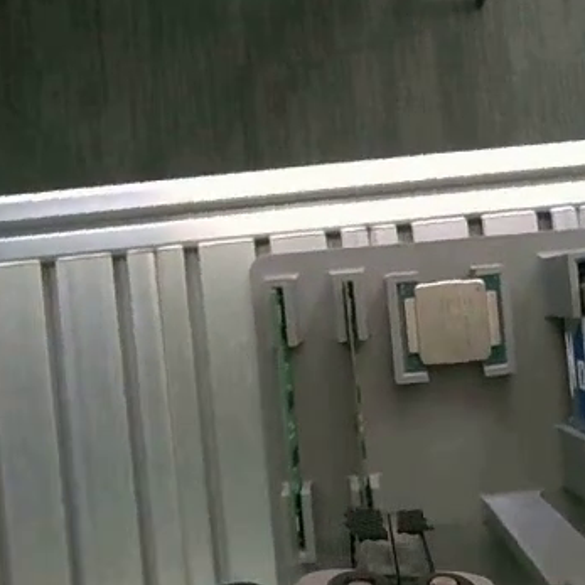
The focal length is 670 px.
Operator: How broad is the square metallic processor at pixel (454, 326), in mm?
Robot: Close to 47 millimeters.
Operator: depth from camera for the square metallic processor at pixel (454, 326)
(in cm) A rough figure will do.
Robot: I'd estimate 35 centimeters.
